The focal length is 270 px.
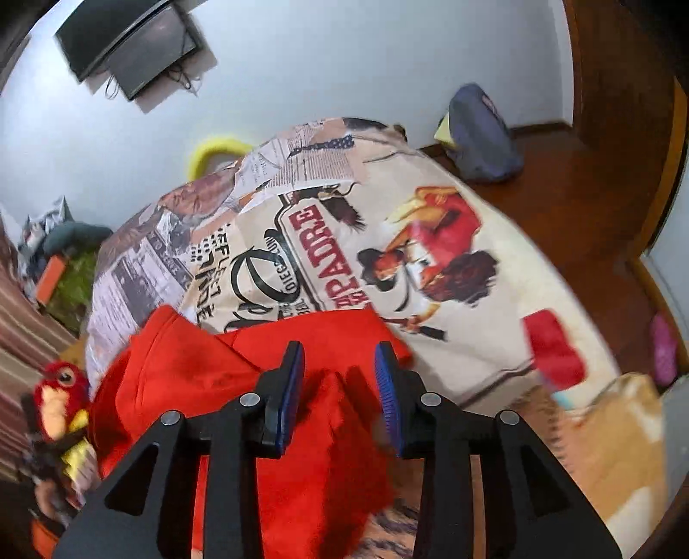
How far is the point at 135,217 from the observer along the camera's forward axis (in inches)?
17.83

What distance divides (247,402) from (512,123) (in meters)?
1.708

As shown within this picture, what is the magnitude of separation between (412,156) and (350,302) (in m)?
0.263

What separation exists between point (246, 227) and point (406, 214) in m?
0.217

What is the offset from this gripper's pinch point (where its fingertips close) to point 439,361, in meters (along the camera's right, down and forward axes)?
(0.083, 0.026, 0.068)

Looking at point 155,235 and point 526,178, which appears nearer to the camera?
point 155,235

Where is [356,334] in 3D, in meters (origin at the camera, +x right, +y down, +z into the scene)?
(0.014, 0.033, 0.176)

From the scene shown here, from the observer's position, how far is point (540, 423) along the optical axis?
0.437ft

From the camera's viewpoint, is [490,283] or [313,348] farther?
[490,283]

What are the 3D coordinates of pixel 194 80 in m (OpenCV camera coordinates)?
(-0.588, -0.852, 0.723)

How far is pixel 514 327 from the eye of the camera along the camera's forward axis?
214 millimetres

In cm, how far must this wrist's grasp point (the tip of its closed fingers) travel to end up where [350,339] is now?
4.6

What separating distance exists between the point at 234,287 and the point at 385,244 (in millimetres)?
191

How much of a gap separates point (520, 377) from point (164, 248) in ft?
1.835

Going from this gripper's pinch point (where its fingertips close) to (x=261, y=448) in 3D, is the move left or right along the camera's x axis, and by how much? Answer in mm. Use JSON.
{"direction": "left", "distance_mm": 23}

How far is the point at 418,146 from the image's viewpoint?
3.788ft

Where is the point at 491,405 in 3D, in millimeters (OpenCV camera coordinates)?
(119, 92, 161)

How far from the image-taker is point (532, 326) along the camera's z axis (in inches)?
8.17

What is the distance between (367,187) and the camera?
330mm

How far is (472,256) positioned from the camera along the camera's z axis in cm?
26.6

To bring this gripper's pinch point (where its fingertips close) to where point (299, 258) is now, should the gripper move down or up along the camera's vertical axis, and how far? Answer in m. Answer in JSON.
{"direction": "up", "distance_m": 0.068}

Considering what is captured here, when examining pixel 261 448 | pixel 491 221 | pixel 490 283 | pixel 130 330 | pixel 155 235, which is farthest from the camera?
pixel 155 235

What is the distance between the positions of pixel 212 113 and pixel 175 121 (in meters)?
0.178

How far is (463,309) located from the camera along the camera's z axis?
24.6cm

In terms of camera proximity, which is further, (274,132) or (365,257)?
(274,132)

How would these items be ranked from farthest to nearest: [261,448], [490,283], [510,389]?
[490,283]
[510,389]
[261,448]

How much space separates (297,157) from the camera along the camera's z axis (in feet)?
1.257
